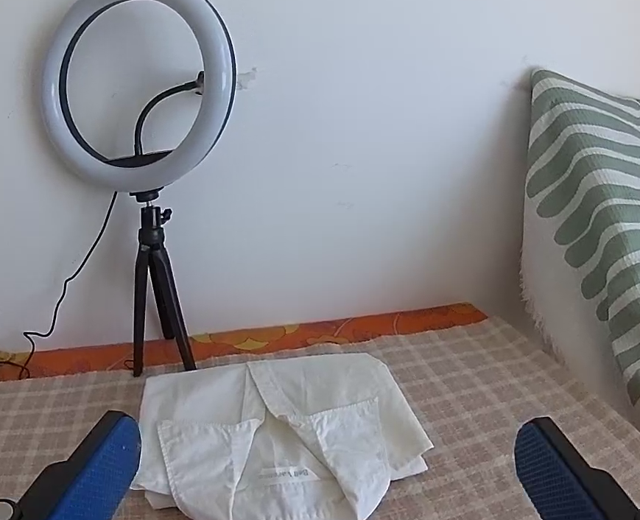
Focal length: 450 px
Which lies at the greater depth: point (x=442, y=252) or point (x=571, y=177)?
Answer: point (x=442, y=252)
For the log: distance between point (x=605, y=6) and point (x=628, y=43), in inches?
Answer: 3.9
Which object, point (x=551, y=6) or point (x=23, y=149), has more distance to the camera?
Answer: point (x=551, y=6)
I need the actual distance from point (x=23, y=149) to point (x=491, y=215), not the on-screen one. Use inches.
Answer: 27.8
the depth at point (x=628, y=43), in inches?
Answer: 27.0
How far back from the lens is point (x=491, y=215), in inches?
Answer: 28.1
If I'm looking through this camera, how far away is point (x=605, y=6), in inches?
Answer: 25.3
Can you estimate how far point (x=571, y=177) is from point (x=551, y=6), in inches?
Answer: 12.5
